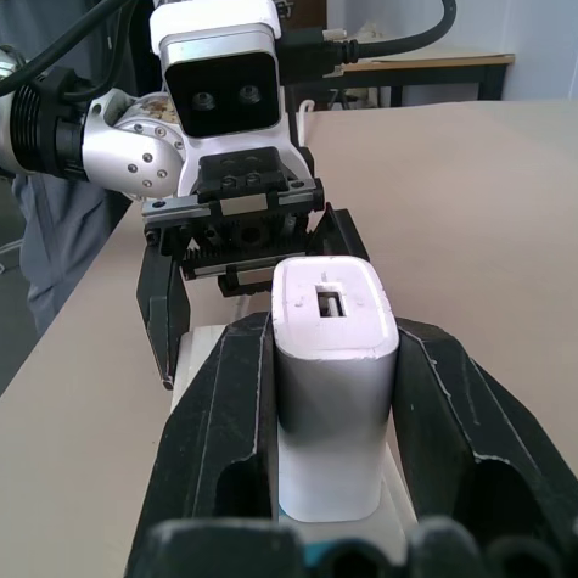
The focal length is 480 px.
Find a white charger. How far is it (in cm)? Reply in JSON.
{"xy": [335, 323], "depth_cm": 8.7}
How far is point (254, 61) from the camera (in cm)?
16.5
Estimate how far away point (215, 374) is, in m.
0.070
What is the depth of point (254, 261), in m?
0.196
